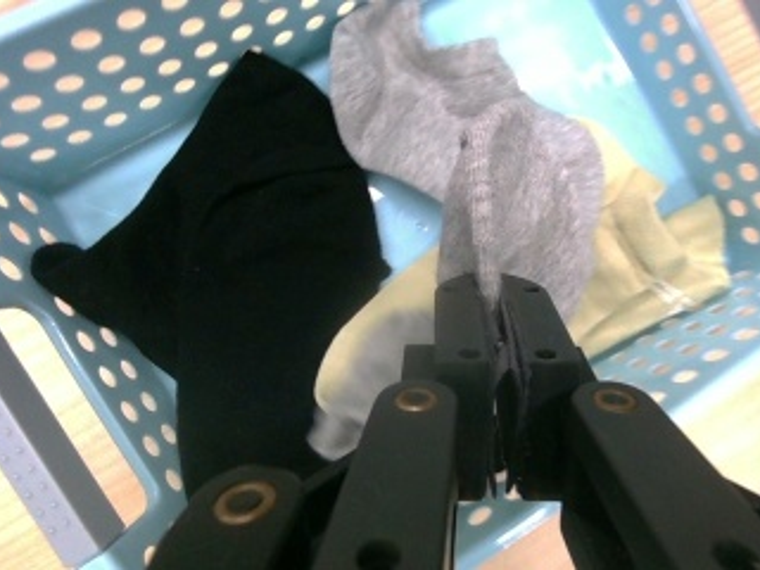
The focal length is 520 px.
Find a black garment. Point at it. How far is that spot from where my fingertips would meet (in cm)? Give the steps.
Where the fingertips would meet: at (481, 319), depth ≈ 11.4 cm
Black garment: at (231, 274), depth ≈ 21.5 cm
Ahead = object depth - fingertip depth = 21.5 - 11.4 = 10.1 cm
Right of the fingertips ≈ -9.5 cm
Down from the fingertips ≈ -1.2 cm
Straight-line distance = √(ahead² + right² + down²) = √(10.1² + (-9.5)² + (-1.2)²) = 13.9 cm
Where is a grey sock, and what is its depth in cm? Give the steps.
Location: (409, 89)
Edges: (370, 170), (433, 48)
Size in pixels = √((433 - 370)² + (170 - 48)²) = 137 px
True size ≈ 6.2 cm
Depth = focal length × true size / size in pixels = 520 × 6.2 / 137 = 23.5 cm
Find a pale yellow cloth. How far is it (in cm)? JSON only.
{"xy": [659, 274], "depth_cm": 22.8}
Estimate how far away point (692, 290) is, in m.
0.229
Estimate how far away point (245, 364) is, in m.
0.216
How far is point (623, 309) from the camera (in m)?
0.233
